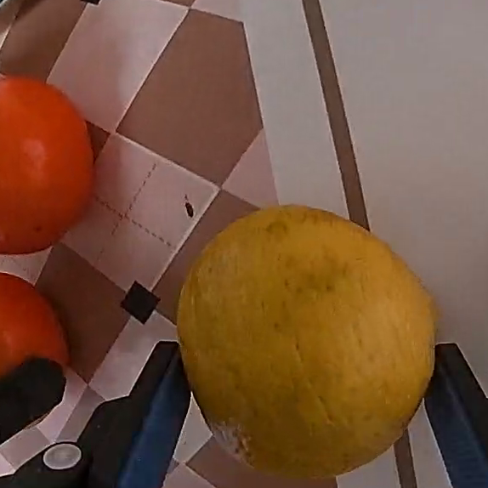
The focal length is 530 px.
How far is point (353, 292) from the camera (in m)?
0.095
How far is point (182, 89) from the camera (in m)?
0.160
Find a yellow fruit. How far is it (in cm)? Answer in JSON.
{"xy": [304, 344], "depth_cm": 9.1}
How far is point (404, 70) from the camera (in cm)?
12.8
